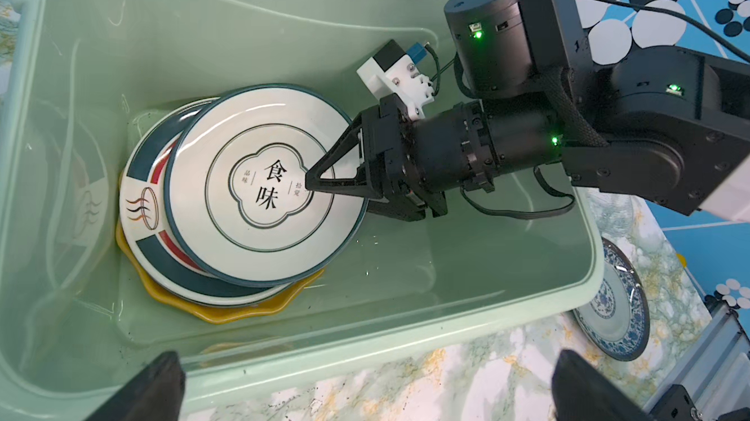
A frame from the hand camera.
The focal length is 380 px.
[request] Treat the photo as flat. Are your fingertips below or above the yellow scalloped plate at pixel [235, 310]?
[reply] The fingertips appear below the yellow scalloped plate at pixel [235, 310] in the photo.
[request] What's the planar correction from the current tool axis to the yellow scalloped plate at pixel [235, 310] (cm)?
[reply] Go 11.0 cm to the left and 17.6 cm down.
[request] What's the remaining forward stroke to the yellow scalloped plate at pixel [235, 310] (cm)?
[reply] About 17.8 cm.
